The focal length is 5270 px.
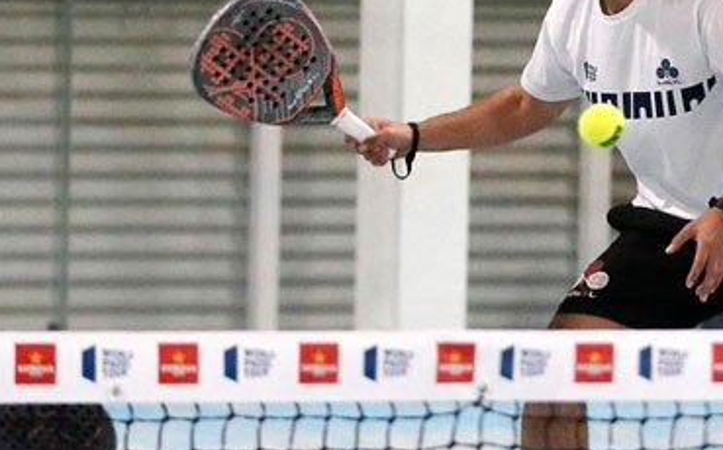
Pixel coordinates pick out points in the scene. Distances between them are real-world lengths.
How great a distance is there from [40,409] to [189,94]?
10.4 metres

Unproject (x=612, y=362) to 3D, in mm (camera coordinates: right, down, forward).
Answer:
(411, 226, 8637)

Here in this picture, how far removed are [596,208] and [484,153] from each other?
1.91 feet

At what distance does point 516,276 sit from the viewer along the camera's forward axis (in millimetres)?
19839

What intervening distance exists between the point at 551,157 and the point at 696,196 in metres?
8.87

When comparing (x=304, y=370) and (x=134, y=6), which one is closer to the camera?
(x=304, y=370)

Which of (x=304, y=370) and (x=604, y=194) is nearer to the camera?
(x=304, y=370)

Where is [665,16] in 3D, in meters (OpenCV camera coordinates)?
(0.61, -0.42, 10.55)

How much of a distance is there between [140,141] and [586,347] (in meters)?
10.8

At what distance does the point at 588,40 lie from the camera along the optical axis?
10802 millimetres

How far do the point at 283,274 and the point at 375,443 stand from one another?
3852mm

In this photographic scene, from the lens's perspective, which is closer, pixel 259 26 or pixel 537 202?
pixel 259 26

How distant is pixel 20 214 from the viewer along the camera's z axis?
63.0ft

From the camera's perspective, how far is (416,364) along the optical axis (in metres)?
8.44

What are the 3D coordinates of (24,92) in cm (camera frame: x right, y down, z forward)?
(-122, -48, 1911)

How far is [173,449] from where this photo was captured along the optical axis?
15997 millimetres

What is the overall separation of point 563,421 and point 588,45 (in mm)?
772

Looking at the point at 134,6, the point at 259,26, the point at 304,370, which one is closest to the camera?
the point at 304,370

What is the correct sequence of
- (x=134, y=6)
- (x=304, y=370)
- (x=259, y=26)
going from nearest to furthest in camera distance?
(x=304, y=370) → (x=259, y=26) → (x=134, y=6)

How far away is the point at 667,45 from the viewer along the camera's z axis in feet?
34.5

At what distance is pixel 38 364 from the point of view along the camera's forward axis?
8.33 metres

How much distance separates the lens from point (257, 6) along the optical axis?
33.7ft

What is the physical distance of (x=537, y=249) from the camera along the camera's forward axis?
781 inches
